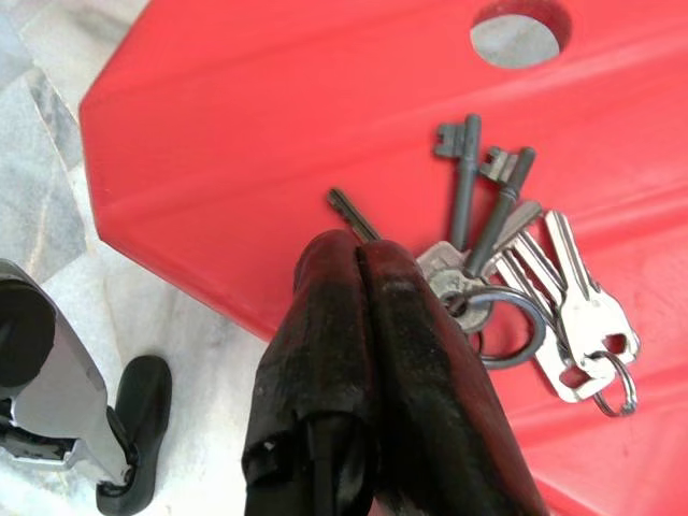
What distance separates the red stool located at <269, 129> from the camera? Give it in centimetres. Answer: 15 cm
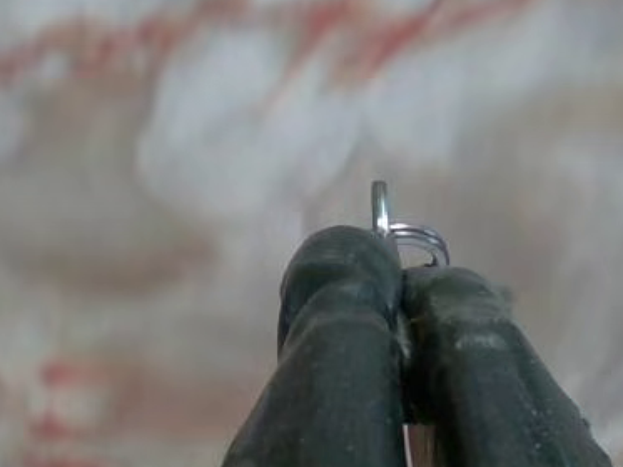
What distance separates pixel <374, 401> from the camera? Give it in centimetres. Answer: 6 cm
